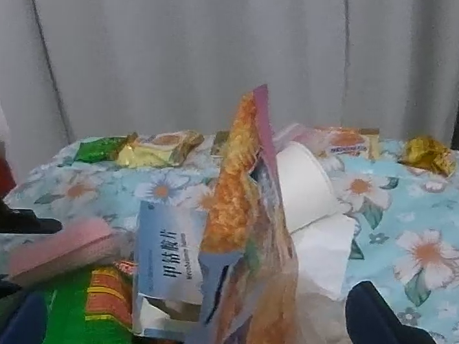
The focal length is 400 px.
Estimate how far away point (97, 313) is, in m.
0.222
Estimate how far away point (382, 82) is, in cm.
99.1
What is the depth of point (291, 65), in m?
1.030
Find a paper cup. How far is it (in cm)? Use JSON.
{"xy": [306, 190], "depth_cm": 30.1}
